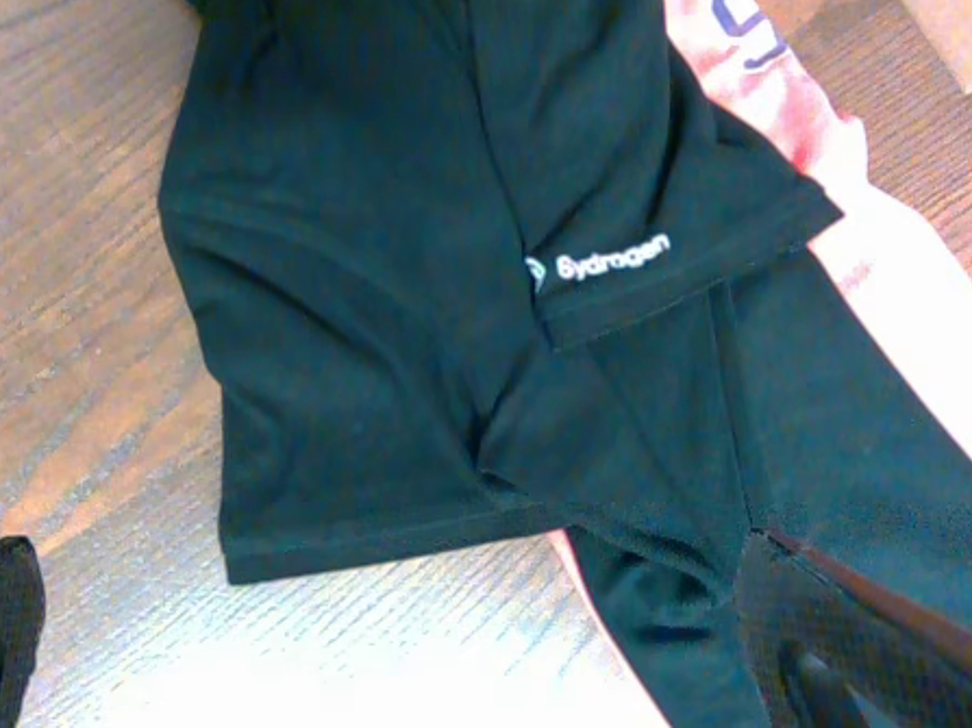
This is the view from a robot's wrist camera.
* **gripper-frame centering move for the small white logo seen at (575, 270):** 8 centimeters to the right, 3 centimeters down
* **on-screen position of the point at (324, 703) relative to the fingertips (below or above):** below
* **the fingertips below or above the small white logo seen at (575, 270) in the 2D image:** below
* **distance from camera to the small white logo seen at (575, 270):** 30 centimeters
